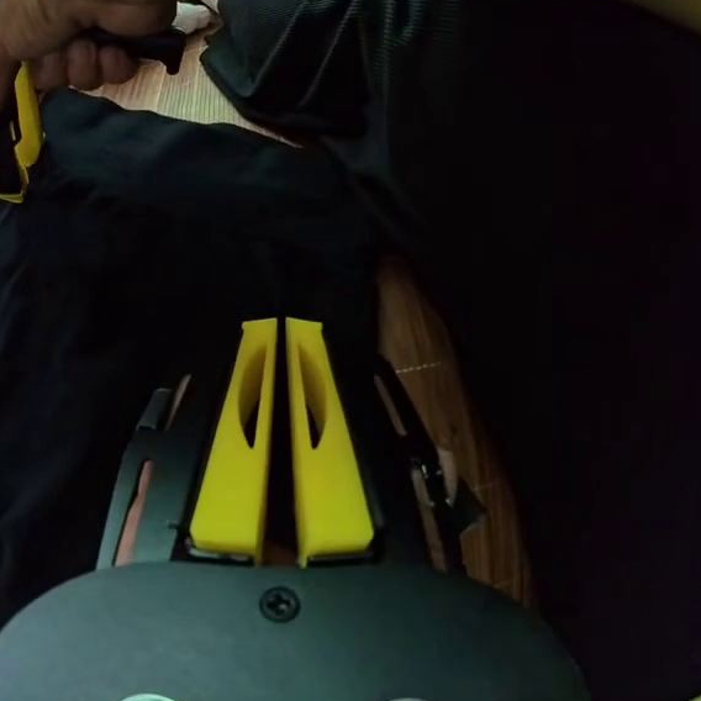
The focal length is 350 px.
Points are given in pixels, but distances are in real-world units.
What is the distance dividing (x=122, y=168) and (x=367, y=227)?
20.6cm

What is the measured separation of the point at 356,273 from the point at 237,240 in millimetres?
83

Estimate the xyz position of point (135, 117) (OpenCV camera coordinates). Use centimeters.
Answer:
(-18.9, -21.6, 23.4)

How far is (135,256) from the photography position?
21.2 cm

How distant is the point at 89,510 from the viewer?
0.592ft

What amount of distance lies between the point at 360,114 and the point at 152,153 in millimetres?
171

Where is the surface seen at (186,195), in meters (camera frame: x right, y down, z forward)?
(-0.115, -0.113, 0.218)

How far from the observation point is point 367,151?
0.741ft

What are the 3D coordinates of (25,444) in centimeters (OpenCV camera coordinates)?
(-23.9, 7.7, 18.1)

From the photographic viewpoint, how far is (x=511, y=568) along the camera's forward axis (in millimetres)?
203

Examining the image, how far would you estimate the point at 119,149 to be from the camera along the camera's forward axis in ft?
0.733

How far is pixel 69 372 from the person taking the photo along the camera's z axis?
0.638 ft

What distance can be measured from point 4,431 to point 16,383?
43mm

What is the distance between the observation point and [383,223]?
0.731 feet

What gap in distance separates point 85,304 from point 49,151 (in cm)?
19.1

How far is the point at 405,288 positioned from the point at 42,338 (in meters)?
0.271

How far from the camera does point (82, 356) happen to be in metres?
0.198

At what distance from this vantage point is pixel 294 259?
219mm
